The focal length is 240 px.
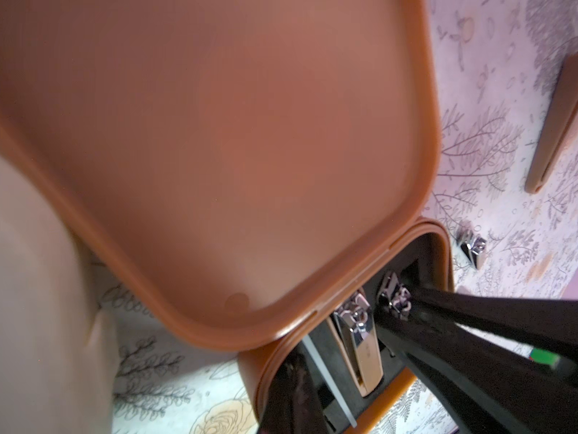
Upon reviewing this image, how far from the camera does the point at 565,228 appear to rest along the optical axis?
0.279 metres

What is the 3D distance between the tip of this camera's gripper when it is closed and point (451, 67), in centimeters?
13.2

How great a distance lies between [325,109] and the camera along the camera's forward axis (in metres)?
0.075

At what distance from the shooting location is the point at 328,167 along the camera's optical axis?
80 mm

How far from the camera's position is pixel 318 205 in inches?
3.21

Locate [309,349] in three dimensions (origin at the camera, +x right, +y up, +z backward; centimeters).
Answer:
(0.8, -4.7, -9.1)

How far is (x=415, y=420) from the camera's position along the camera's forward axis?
0.233 m

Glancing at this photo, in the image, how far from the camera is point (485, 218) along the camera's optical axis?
0.166m

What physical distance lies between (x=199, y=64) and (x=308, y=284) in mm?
68

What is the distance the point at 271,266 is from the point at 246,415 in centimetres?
7.7

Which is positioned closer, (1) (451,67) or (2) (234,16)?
(2) (234,16)

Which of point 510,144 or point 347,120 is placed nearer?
point 347,120

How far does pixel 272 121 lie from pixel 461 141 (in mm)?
111

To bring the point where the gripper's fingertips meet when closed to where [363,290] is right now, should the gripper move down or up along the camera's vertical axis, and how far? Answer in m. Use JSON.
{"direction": "up", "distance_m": 0.024}

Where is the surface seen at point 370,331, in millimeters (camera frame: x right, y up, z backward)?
(36, -47, -104)

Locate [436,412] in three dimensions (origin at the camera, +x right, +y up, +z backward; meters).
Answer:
(0.167, -0.206, -0.262)

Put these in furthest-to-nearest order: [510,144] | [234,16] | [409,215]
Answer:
[510,144]
[409,215]
[234,16]

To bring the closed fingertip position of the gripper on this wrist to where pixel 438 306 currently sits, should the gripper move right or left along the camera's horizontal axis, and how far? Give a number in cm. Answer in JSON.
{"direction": "right", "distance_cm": 6.0}

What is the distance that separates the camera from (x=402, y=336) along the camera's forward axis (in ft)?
0.305

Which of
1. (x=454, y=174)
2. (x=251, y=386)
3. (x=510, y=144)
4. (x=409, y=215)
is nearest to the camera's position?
(x=251, y=386)

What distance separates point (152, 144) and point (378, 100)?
7.2 cm

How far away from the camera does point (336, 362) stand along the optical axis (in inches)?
3.99

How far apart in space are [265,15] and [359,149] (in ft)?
0.149

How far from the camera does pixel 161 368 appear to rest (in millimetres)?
82

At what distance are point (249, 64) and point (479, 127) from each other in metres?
0.132

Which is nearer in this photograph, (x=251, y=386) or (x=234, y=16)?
(x=234, y=16)

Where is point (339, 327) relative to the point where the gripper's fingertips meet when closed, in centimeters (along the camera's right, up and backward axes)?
(1.8, 1.1, -0.3)
